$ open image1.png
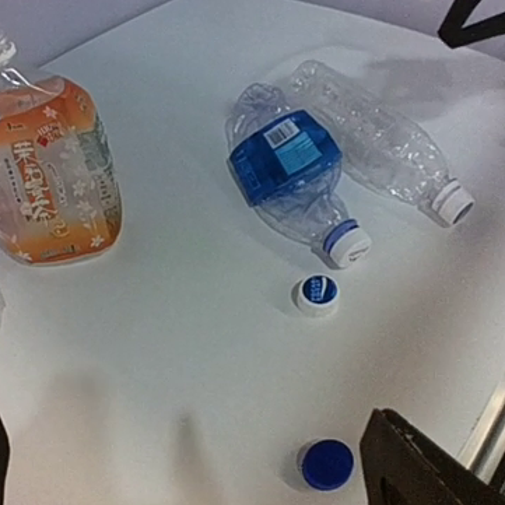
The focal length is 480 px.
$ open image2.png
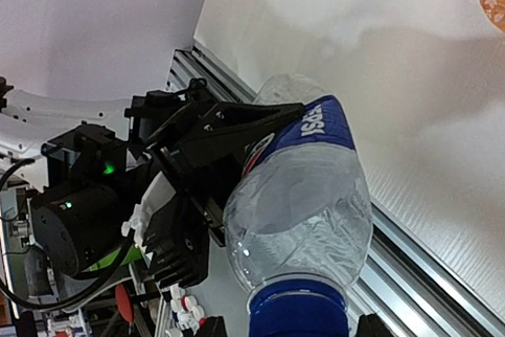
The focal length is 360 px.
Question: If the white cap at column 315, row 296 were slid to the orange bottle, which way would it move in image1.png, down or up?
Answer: up

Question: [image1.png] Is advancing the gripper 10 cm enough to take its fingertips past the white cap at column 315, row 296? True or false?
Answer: false

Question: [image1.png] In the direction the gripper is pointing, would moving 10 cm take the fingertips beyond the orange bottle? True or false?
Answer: false

